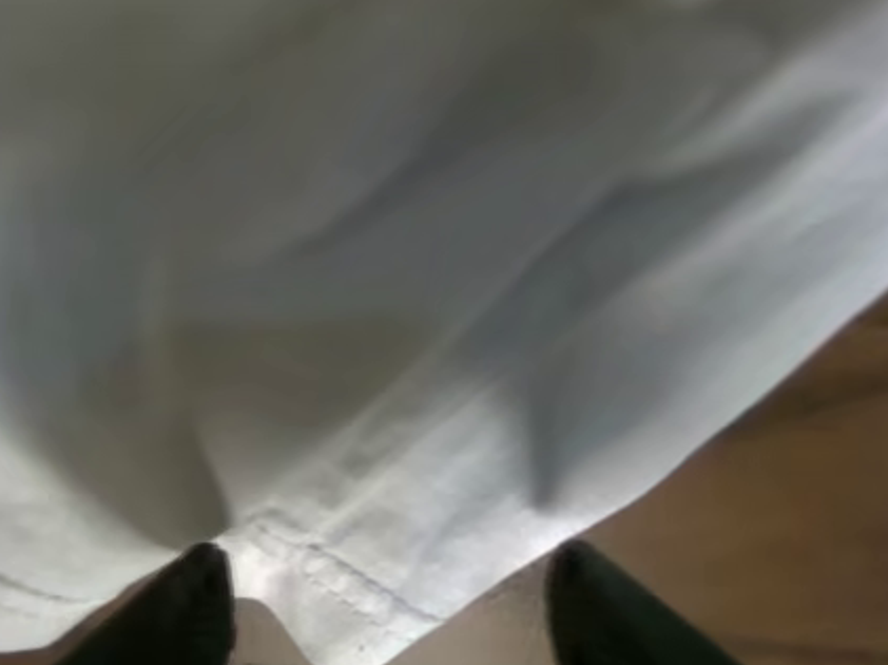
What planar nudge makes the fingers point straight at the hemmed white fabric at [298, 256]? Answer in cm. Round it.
1 to the left; 4 up
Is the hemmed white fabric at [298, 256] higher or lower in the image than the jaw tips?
Higher.
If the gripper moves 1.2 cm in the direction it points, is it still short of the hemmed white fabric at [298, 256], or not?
Yep.
